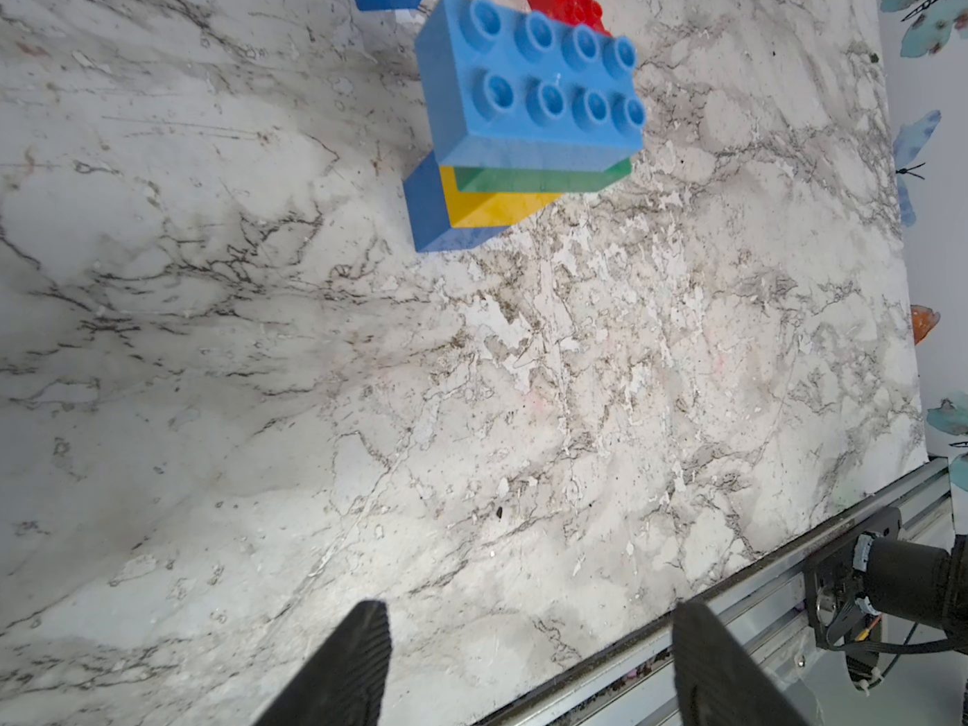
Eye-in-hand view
**In gripper terms, how much left/right and up/down until the tool tip points at the green brick located at (481,181)? (in inches) Count right and up as positive.**
(-0.5, +2.7)

**The gripper tips — how far from the light-blue studded plastic brick located at (532,100)? (in inches)**
4.5

**Need depth of the green brick located at (481,181) from the camera. (in inches)**
5.7

